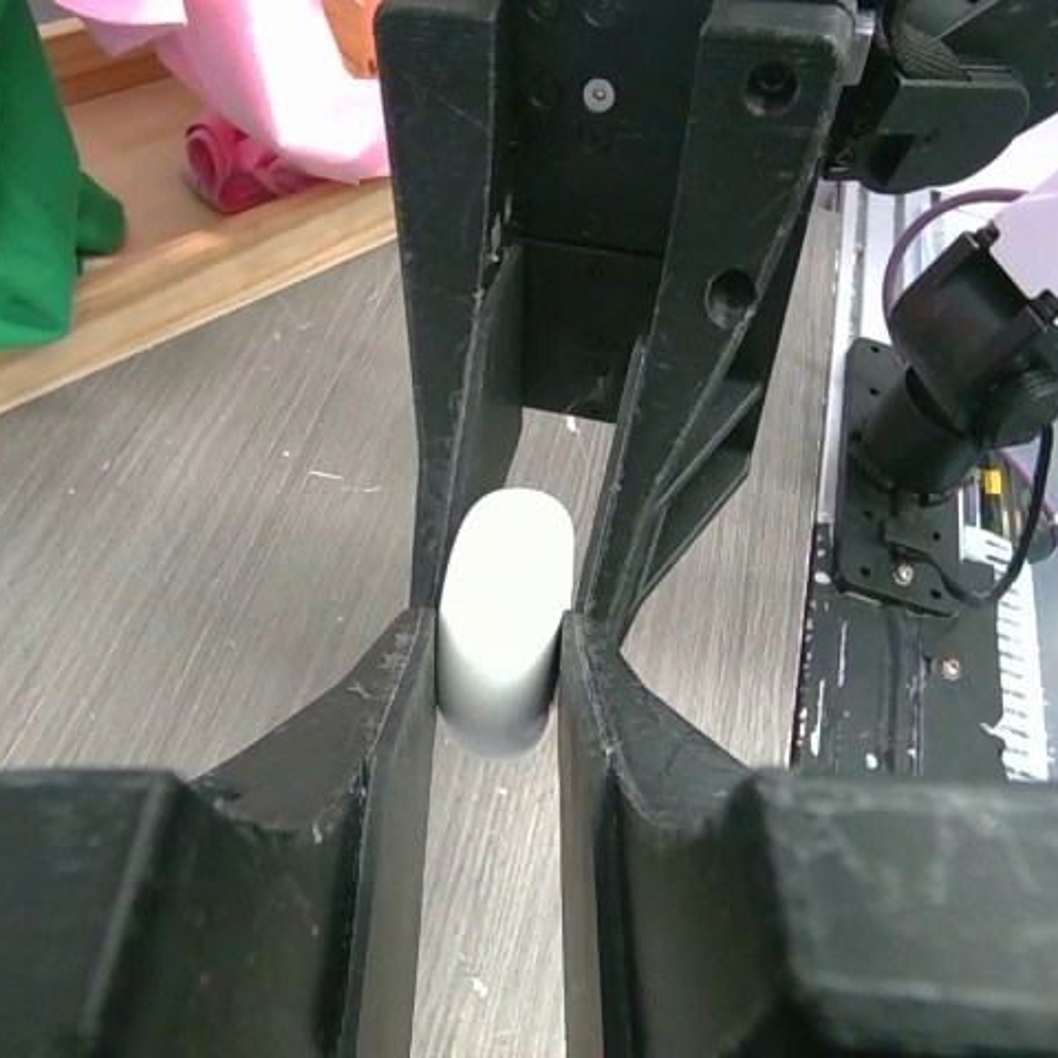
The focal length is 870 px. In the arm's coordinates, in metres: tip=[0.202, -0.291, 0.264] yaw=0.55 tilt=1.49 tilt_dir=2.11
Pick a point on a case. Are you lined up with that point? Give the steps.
Case: at (505, 605)
Where the gripper would land if lowered straight down: (487, 630)
Offset right in the picture ≈ 0.002 m
Offset up in the picture ≈ -0.003 m
Picture right, in the arm's axes = (cos(yaw), sin(yaw)) = (cos(0.55), sin(0.55)) = (0.853, 0.523)
Picture up, in the arm's axes = (-sin(yaw), cos(yaw)) = (-0.523, 0.853)
Move = offset right × picture right + offset up × picture up = 0.002 × (0.853, 0.523) + (-0.003) × (-0.523, 0.853) = (0.003, -0.002) m
Target = tip + move = (0.202, -0.291) + (0.003, -0.002) = (0.205, -0.293) m
Distance to move = √(0.003² + (-0.002)²) = 0.004 m
Lined up (within 0.02 m)? 0.004 < 0.02, so yes
